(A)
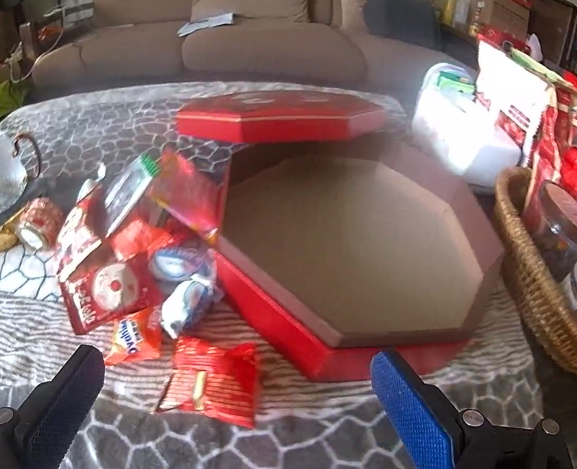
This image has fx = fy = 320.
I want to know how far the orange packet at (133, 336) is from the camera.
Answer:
approximately 199 mm
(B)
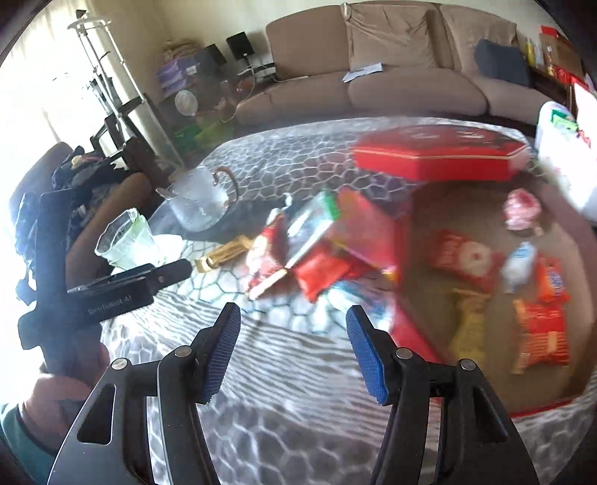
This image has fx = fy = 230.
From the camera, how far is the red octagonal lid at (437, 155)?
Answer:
approximately 173 mm
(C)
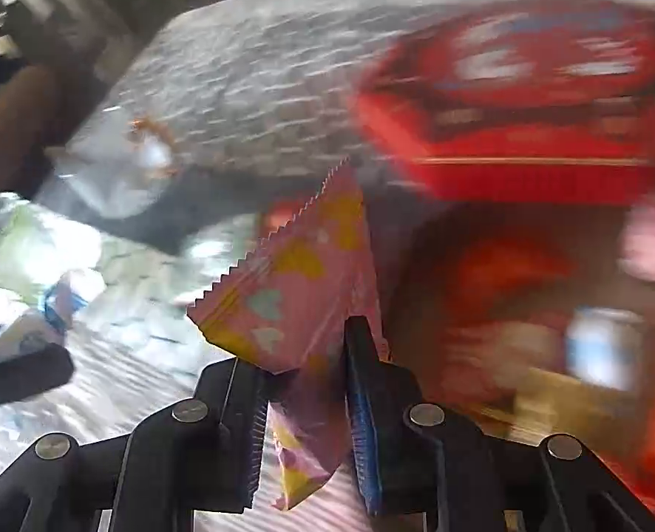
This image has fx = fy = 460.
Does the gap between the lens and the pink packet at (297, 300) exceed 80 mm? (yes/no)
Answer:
yes
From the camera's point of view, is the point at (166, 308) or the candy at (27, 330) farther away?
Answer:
the point at (166, 308)
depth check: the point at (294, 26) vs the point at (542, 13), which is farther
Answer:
the point at (294, 26)
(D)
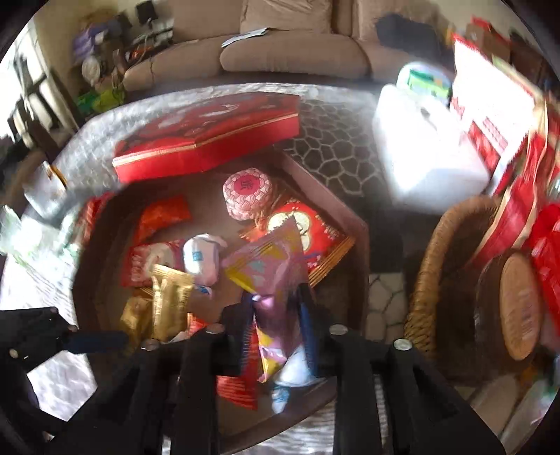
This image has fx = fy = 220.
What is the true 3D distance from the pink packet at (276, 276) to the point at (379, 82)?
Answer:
approximately 968 mm
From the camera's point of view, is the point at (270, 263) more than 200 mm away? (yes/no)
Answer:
no
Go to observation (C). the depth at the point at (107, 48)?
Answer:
approximately 1167 mm
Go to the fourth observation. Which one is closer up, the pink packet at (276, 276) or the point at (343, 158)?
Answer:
the pink packet at (276, 276)
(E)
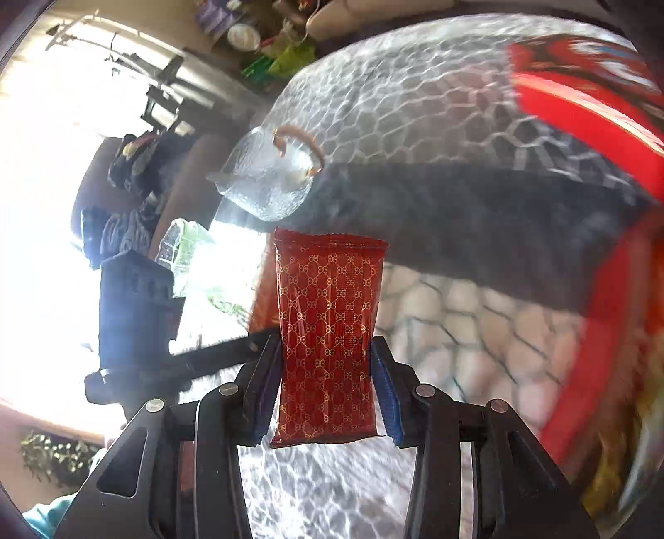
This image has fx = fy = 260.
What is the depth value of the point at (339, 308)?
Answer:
approximately 107 mm
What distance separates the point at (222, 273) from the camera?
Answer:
approximately 310 mm
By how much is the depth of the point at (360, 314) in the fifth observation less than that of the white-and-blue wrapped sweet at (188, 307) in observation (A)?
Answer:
110 mm
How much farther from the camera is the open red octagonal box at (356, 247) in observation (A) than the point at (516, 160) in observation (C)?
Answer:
105 mm
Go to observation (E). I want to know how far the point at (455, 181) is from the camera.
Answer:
approximately 157 mm
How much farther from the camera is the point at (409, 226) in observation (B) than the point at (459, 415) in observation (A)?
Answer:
99 mm
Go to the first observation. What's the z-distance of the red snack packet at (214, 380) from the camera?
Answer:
approximately 180 mm
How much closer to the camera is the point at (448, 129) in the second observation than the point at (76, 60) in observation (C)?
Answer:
667 mm
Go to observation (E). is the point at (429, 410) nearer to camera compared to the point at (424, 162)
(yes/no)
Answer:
yes
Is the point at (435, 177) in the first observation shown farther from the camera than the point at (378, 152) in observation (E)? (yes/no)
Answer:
yes
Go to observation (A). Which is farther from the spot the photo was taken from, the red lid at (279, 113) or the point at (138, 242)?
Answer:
the red lid at (279, 113)
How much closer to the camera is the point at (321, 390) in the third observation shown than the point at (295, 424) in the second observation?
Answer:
38 mm
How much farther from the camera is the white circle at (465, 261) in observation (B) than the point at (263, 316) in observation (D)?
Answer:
64 mm
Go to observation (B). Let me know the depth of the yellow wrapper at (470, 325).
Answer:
approximately 131 mm
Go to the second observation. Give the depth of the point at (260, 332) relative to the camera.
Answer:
approximately 220 mm
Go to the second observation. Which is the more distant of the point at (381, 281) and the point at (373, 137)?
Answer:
the point at (373, 137)
